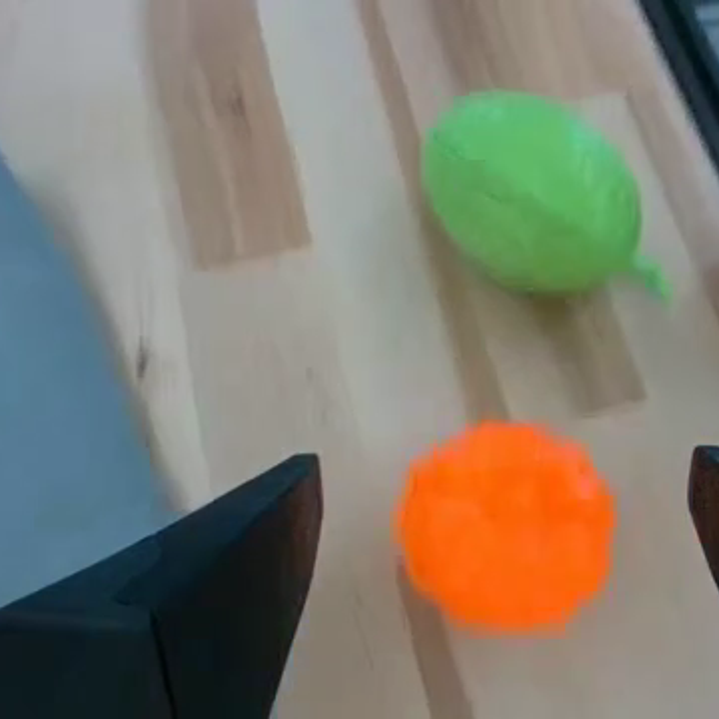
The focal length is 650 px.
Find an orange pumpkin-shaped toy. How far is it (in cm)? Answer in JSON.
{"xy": [506, 512], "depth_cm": 14.7}
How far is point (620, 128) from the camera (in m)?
0.228
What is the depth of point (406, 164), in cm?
21.7
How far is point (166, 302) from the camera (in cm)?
19.6
